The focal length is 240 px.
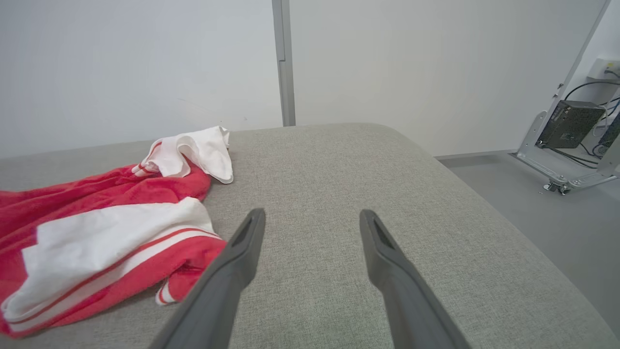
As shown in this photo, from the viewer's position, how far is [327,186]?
0.951 ft

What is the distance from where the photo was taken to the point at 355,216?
0.250 meters

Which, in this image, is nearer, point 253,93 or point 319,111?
point 253,93

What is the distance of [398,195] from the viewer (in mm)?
282

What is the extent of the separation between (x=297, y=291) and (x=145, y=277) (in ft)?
0.349

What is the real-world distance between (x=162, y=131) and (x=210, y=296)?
0.663m

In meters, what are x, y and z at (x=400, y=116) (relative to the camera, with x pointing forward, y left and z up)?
(0.744, -0.287, 0.181)

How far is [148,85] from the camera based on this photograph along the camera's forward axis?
0.548 metres

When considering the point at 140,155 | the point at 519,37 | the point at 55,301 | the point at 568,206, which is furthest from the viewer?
the point at 568,206

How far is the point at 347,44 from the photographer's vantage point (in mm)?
602

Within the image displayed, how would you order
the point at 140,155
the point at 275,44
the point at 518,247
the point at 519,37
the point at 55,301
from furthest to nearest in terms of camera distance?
the point at 519,37
the point at 275,44
the point at 140,155
the point at 518,247
the point at 55,301

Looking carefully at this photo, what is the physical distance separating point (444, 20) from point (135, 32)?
73.2 cm

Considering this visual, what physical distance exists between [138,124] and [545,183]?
142.1 centimetres

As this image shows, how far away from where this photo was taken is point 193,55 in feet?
1.746

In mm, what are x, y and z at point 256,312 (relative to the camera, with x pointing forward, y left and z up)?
(175, 38, -102)

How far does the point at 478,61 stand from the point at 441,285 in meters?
0.747

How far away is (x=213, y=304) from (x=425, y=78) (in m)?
0.780

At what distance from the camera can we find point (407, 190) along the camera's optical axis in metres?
0.289

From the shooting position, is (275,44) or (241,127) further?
(241,127)

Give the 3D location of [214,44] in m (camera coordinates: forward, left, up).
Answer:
(0.529, 0.212, 0.293)

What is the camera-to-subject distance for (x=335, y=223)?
0.242 metres

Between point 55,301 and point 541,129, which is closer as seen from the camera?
point 55,301

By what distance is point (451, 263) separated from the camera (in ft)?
0.677
